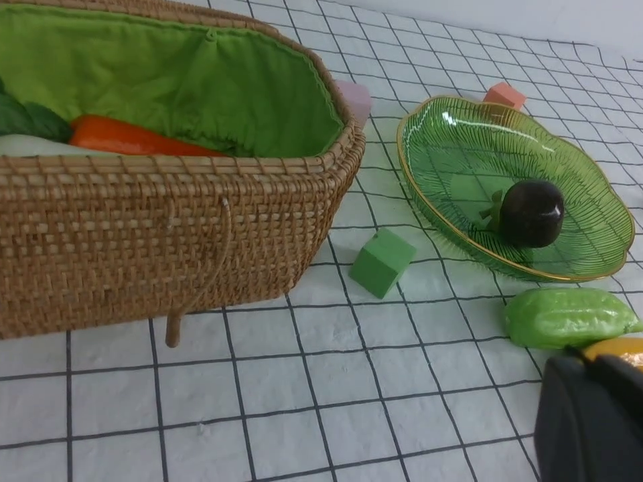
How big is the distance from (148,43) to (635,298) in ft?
1.598

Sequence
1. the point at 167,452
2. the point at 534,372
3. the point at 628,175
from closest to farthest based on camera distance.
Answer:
the point at 167,452 → the point at 534,372 → the point at 628,175

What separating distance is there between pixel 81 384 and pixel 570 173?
0.494 metres

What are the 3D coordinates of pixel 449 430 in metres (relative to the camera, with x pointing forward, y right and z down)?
(0.405, 0.087, 0.129)

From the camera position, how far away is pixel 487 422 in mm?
418

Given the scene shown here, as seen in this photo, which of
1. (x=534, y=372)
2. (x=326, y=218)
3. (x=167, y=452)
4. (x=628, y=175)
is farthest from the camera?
(x=628, y=175)

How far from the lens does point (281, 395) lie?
0.383m

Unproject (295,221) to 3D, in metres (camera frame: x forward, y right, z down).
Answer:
(0.370, -0.016, -0.012)

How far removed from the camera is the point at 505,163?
63.0cm

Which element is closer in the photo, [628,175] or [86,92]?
[86,92]

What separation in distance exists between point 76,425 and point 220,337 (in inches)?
3.94

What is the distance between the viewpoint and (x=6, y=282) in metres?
0.320

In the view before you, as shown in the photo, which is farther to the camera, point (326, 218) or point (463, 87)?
point (463, 87)

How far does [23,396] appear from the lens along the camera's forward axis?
0.337 meters

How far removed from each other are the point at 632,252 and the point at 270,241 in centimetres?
42.9

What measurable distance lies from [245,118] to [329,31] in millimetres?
308

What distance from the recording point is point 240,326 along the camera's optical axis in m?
0.410

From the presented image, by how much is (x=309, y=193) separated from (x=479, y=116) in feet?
1.128

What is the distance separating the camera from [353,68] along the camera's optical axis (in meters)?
0.685

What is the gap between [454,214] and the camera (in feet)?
1.838

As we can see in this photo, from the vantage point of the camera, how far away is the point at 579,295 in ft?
1.572

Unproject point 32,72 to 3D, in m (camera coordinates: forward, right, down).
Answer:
(0.399, -0.185, -0.108)

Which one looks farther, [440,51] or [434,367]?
[440,51]
